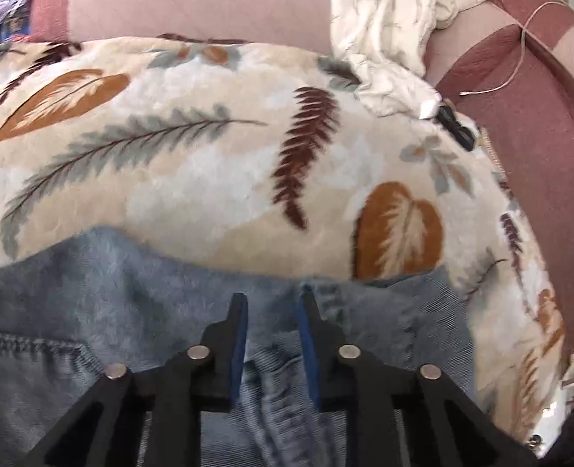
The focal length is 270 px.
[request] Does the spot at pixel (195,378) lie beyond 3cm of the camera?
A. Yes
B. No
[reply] A. Yes
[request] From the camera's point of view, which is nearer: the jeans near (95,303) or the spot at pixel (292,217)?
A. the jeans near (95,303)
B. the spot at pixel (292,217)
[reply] A. the jeans near (95,303)
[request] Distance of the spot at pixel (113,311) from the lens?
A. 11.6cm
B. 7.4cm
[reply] A. 11.6cm
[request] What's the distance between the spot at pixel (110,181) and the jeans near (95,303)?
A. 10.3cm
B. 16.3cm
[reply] A. 10.3cm
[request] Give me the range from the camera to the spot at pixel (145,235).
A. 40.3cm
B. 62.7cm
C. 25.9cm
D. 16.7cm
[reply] D. 16.7cm
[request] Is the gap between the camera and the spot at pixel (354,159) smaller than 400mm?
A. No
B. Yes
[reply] B. Yes
